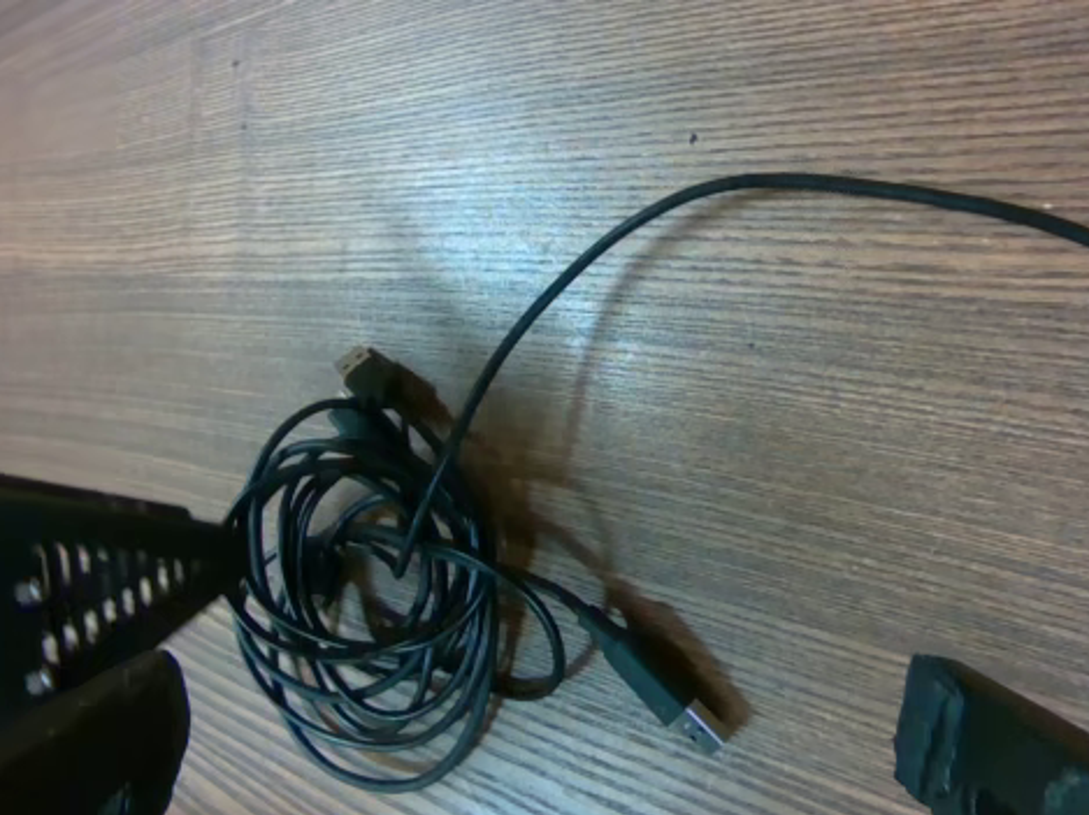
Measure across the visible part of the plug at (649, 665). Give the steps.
Actual size ≈ 4.7 cm
Endpoints: (597, 608), (721, 746)
Apparent size = √((721 - 597)² + (746 - 608)²) = 186 px
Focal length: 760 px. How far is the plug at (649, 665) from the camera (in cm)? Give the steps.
Depth = focal length × actual size / apparent size = 760 × 4.7 / 186 = 19.2 cm
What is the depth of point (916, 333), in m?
0.171
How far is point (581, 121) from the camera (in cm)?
21.8
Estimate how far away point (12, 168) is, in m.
0.414
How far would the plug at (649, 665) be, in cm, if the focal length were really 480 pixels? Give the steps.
Depth = focal length × actual size / apparent size = 480 × 4.7 / 186 = 12.1 cm
